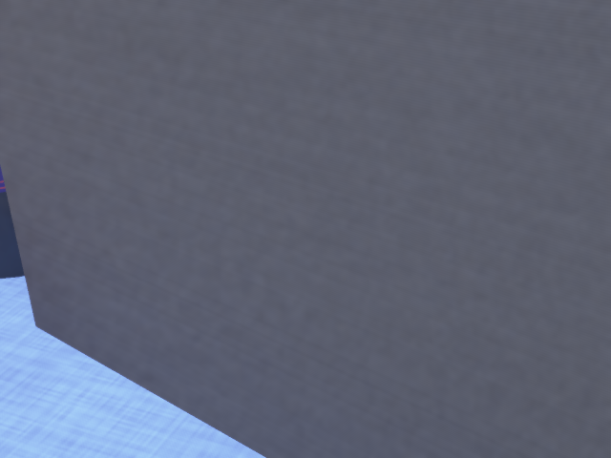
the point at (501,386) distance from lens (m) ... 0.202
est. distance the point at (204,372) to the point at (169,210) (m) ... 0.055
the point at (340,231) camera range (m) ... 0.217
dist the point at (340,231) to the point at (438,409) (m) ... 0.050
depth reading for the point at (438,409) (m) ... 0.218
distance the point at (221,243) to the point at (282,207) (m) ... 0.030
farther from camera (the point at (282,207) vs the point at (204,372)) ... point at (204,372)
